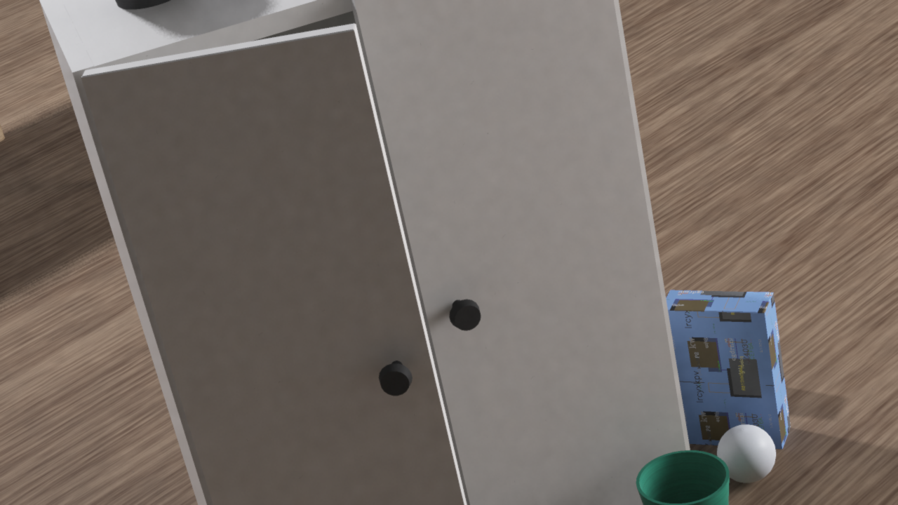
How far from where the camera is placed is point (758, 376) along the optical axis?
5.852 feet

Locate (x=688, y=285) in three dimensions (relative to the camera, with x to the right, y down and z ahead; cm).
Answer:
(28.2, 3.8, 214.3)

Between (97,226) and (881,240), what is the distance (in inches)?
44.11

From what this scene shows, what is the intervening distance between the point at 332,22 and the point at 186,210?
31.7cm

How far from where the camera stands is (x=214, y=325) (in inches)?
59.21

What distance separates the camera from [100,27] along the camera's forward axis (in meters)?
1.502

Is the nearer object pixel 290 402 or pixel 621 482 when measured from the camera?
pixel 290 402

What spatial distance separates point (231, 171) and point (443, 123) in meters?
0.189

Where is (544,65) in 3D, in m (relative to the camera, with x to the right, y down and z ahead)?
(0.080, -0.157, 1.526)

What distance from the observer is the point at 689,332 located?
1.788 metres

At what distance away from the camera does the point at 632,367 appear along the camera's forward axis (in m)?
1.674

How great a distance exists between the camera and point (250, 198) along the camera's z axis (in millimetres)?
1448

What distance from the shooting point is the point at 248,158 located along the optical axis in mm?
1432

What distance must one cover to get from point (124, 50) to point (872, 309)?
955 mm

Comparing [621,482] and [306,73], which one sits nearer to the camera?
[306,73]

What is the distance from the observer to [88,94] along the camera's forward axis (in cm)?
141.0

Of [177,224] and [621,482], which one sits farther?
[621,482]

